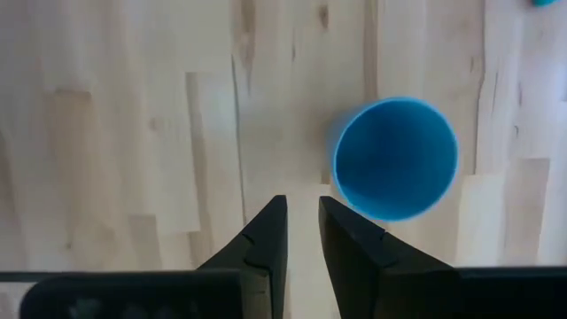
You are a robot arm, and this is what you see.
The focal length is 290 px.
[request] what depth is the spot at pixel x=142, y=252 at
Use mm. No need to be exact. Format: JSON
[reply] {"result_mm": 298}
[request] What's the camera's distance to the spot at pixel x=527, y=264? Use mm. No need to be exact. Format: JSON
[reply] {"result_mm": 316}
[request] Between the spot at pixel x=433, y=116 and the spot at pixel x=205, y=258, what's closest to the camera? Format: JSON
[reply] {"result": "spot at pixel x=433, y=116"}
[request] Depth reading at the spot at pixel x=102, y=211? Use mm. No need to be exact. Format: JSON
[reply] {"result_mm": 287}
[request] Tell me how far it is between the spot at pixel x=205, y=258 and the spot at pixel x=404, y=180. Use mm. No need to be exact. Format: JSON
[reply] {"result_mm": 210}
[request] Say whether the spot at pixel x=404, y=180 is located less than 500 millimetres from the camera that shot this. Format: JSON
[reply] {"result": true}
[request] If you measured straight from the spot at pixel x=142, y=252 to the spot at pixel x=433, y=116 with a ruler, what would you get? Use mm. No need to be exact. Format: JSON
[reply] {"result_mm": 295}
[request] Measure the straight-line distance from the spot at pixel x=89, y=31 to the spot at pixel x=102, y=211. Use mm. No need to be exact. Format: JSON
[reply] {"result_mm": 170}
